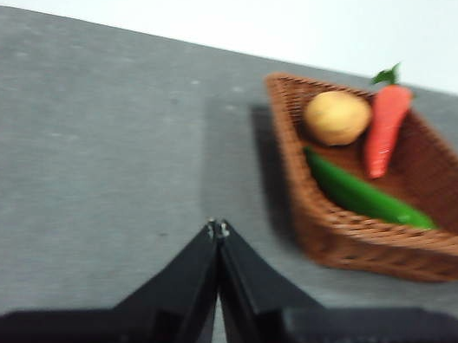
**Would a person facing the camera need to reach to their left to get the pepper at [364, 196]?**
Yes

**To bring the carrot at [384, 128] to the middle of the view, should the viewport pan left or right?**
Right

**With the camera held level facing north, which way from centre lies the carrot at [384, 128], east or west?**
East

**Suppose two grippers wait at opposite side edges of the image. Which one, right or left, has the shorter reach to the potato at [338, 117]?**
Right

